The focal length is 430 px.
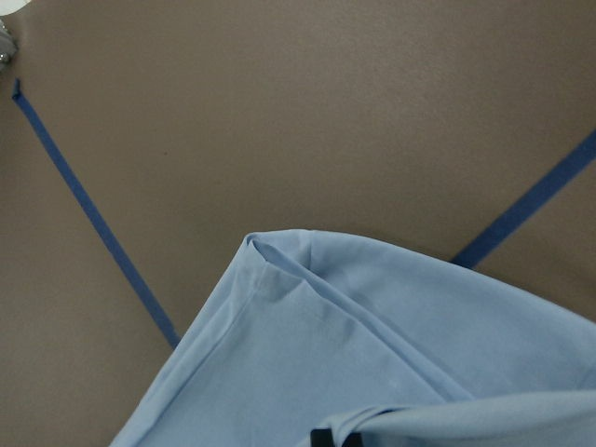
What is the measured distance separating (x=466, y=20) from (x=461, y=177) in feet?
0.293

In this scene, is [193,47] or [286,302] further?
[193,47]

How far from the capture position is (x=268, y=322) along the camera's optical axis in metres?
0.257

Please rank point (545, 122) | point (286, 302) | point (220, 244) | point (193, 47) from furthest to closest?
point (193, 47) > point (220, 244) > point (286, 302) > point (545, 122)

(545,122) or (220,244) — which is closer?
(545,122)

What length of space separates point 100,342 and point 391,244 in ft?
0.707

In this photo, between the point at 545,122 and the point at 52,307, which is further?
the point at 52,307

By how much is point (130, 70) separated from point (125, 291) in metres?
0.166

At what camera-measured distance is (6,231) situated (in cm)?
35.5

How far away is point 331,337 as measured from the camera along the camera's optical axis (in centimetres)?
24.2

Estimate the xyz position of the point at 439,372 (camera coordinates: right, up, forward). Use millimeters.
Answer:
(71, -76, 218)

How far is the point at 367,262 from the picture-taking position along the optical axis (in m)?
0.235

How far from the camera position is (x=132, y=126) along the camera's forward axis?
0.318 metres

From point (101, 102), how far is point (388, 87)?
0.224 m

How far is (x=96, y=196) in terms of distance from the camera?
1.058 ft

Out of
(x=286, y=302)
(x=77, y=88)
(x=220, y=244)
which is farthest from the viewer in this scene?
(x=77, y=88)

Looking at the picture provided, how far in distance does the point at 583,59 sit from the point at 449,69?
6.3cm

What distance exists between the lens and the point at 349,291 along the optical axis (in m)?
0.239

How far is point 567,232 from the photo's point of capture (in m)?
0.201

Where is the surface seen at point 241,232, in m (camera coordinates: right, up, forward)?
(-0.036, -0.006, 0.272)

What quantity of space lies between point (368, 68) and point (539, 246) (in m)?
0.132

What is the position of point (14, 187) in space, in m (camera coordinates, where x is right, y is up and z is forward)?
(-0.238, 0.029, 0.359)

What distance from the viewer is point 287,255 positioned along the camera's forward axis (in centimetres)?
25.7
